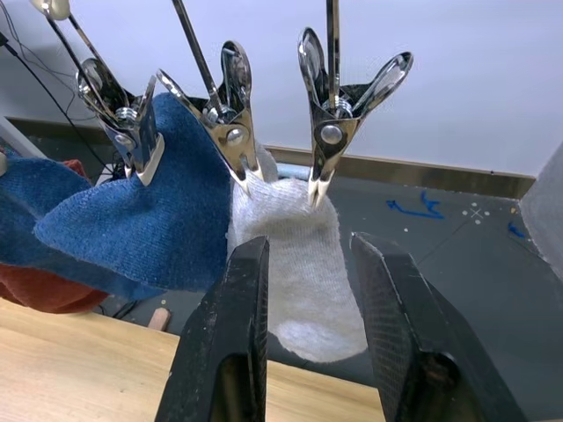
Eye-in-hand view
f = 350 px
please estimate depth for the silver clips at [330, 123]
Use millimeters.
103 mm.
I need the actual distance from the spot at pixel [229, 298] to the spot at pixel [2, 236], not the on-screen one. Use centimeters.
21.2 cm.
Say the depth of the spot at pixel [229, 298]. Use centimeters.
6.8 cm.
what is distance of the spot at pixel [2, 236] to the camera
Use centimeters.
20.6 cm.
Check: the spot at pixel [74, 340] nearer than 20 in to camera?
Yes.
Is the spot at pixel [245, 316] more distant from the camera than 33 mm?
Yes.
